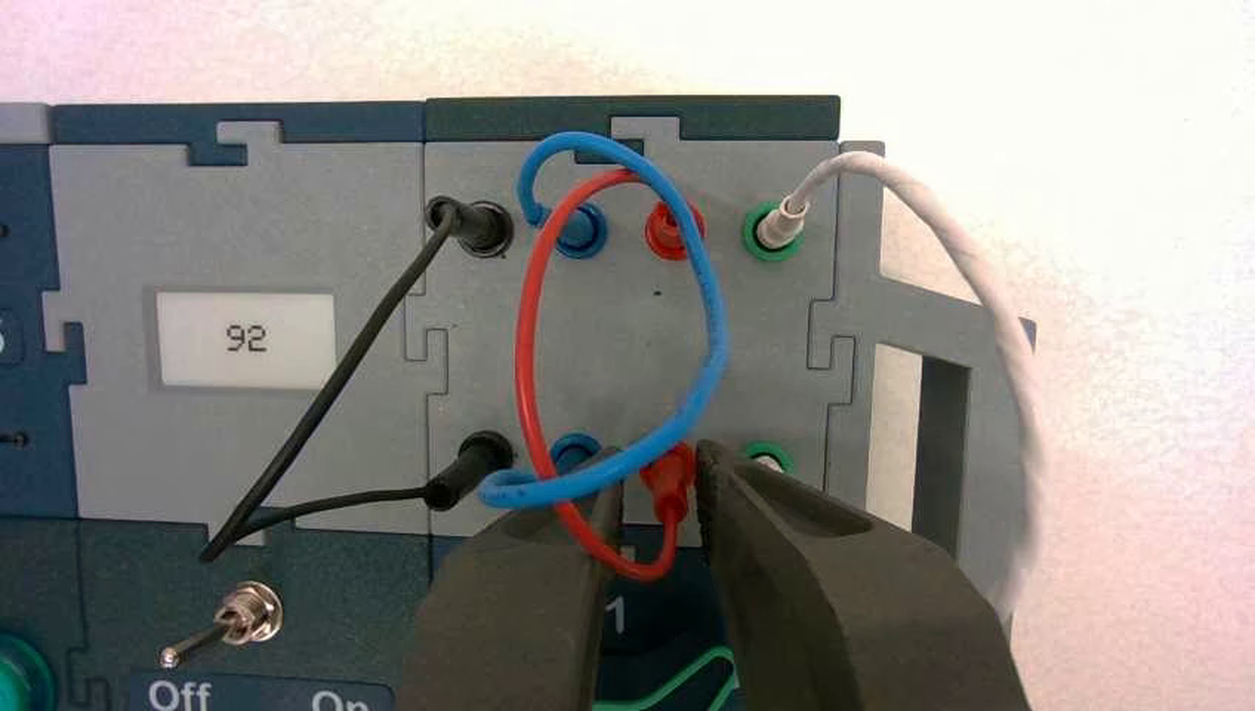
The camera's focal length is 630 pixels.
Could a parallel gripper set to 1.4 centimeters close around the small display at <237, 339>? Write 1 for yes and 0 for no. 0
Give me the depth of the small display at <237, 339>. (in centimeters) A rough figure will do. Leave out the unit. 16
